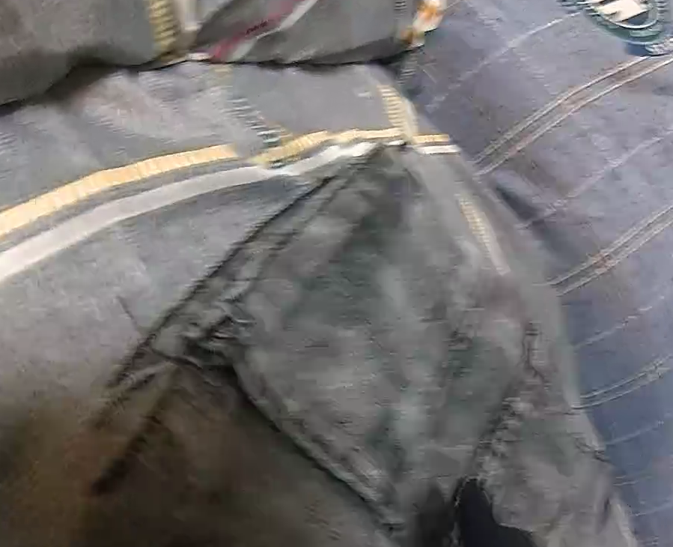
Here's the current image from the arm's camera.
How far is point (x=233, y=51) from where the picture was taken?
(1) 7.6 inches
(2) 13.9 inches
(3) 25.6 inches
(1)
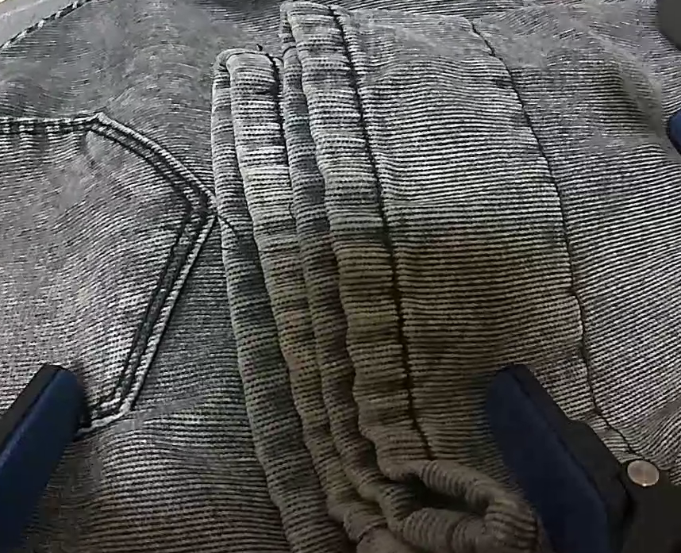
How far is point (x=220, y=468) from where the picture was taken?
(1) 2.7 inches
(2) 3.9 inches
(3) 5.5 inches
(2)
